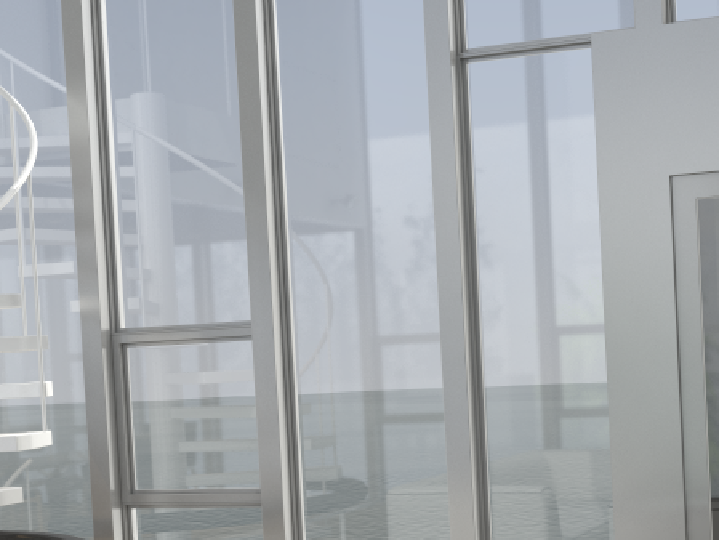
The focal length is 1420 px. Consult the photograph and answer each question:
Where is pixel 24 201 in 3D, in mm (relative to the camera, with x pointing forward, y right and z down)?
(7147, -1622, -325)

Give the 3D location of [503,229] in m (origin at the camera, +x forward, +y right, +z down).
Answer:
(6.08, 0.62, -0.17)

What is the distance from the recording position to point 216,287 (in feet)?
21.9

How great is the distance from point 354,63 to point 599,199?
132cm

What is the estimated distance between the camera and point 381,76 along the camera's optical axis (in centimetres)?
635

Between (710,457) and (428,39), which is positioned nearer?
(710,457)

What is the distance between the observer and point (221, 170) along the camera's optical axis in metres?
6.68

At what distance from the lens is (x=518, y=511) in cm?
601

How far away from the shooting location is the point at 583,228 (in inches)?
233

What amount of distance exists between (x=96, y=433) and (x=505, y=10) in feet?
8.93

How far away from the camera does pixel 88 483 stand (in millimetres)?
6947

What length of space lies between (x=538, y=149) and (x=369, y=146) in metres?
0.79

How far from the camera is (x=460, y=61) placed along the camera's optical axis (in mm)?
6164

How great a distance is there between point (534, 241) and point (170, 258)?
1.79 metres

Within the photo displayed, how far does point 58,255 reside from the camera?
7.06m

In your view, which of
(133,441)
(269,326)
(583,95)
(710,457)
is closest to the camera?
(710,457)

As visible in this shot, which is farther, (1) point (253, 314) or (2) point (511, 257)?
(1) point (253, 314)

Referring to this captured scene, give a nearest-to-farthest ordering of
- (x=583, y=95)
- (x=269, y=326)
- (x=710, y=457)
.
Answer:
(x=710, y=457) < (x=583, y=95) < (x=269, y=326)

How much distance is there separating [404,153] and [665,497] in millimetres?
1883

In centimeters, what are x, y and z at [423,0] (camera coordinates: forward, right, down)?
(615, 28, -113)

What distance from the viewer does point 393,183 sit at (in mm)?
6307

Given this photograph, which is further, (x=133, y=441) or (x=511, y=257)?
(x=133, y=441)

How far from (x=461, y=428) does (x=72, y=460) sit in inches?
82.3
